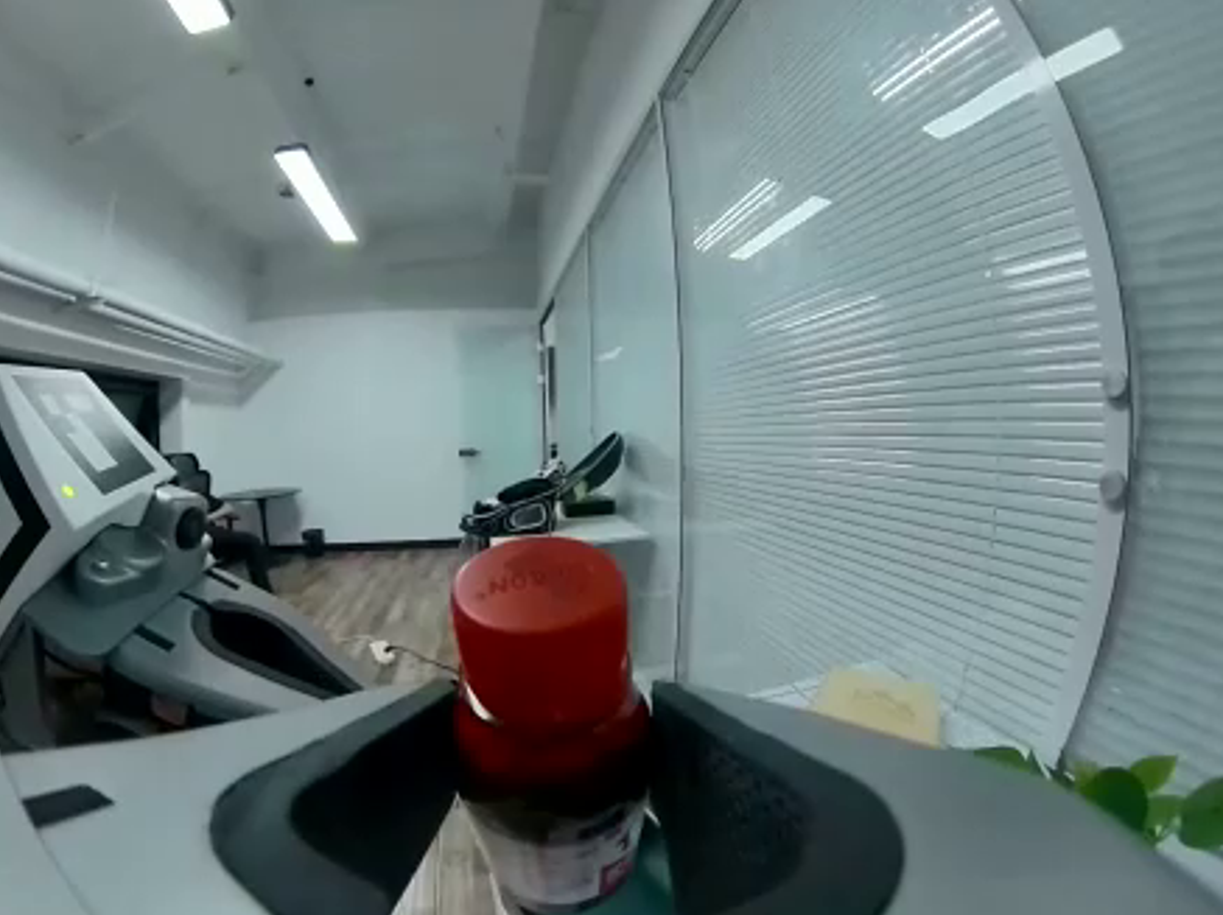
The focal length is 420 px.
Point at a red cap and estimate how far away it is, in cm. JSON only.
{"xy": [538, 608], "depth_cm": 7.1}
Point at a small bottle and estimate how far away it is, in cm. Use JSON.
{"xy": [552, 717], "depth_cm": 7.1}
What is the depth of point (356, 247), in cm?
400.6
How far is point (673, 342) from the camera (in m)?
1.383
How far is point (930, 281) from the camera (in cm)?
48.0
